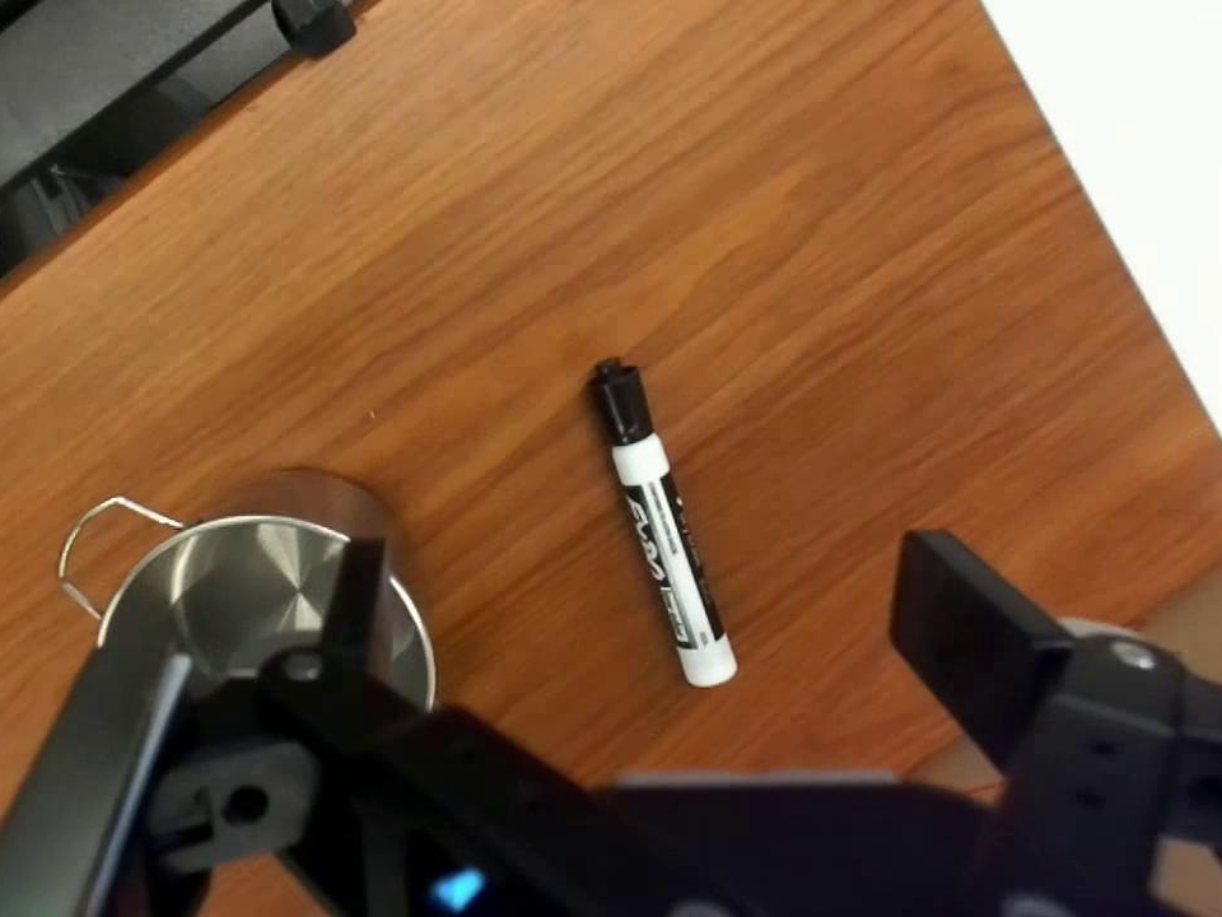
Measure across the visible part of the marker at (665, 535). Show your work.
True size ≈ 12.5 cm
Opposite edges: (606, 360), (715, 684)
Size in the image = √((715 - 606)² + (684 - 360)²) = 342 px
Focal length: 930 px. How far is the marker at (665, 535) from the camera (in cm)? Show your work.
Depth = focal length × true size / size in the image = 930 × 12.5 / 342 = 34.0 cm
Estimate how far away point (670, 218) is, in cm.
31.6
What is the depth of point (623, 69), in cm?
30.4
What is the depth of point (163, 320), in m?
0.311
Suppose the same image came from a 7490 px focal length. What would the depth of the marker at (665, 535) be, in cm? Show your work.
Depth = focal length × true size / size in the image = 7490 × 12.5 / 342 = 273.8 cm
